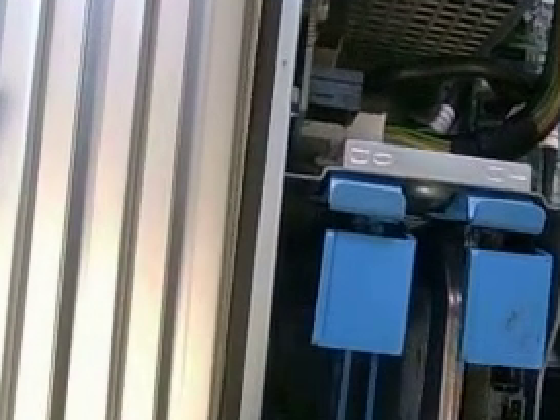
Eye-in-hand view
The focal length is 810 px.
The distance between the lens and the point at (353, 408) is 0.207 metres.
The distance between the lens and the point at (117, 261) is 0.333 metres.
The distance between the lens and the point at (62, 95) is 0.339 metres.
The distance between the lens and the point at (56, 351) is 0.330 metres.
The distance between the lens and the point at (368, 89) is 0.245 metres.
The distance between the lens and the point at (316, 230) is 0.184 metres.
